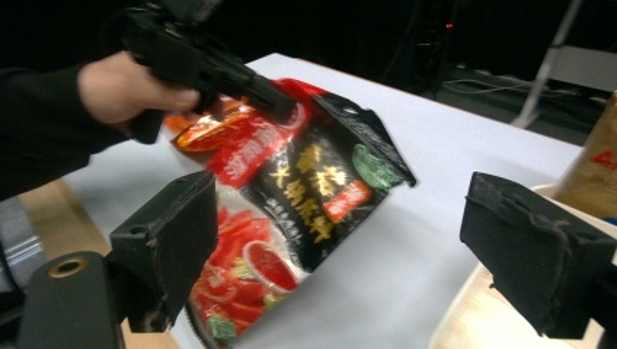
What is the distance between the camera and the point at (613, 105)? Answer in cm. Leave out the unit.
22.6
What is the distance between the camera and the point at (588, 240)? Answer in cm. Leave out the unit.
6.0
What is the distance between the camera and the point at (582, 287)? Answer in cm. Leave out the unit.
6.3
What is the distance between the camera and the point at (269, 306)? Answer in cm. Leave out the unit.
22.6
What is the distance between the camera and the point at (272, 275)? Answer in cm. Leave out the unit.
22.6
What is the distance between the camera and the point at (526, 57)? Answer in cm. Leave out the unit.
187.3
